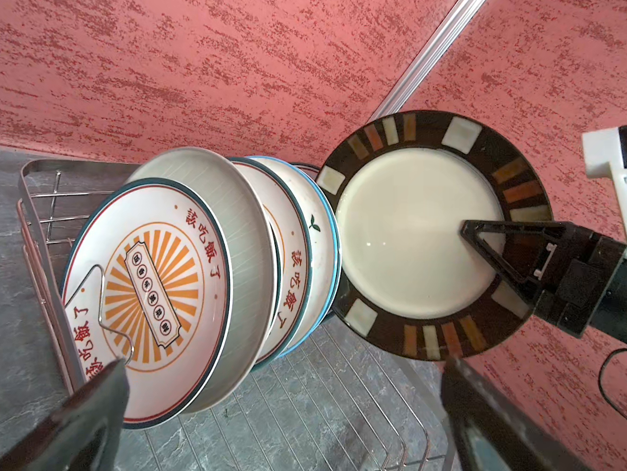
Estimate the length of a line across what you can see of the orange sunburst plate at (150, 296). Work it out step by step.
Actual span: about 17.8 cm
Edges: (121, 187), (181, 410)
Span in pixels = sqrt((181 - 121)^2 + (410 - 187)^2) = 231 px
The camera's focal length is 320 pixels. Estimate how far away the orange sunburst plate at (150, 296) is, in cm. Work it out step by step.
Depth = focal length * actual span / span in pixels = 320 * 17.8 / 231 = 24.7 cm
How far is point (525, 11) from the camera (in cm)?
63.2
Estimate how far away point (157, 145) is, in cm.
54.6
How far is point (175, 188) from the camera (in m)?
0.265
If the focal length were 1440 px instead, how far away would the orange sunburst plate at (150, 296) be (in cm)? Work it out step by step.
Depth = focal length * actual span / span in pixels = 1440 * 17.8 / 231 = 111.0 cm
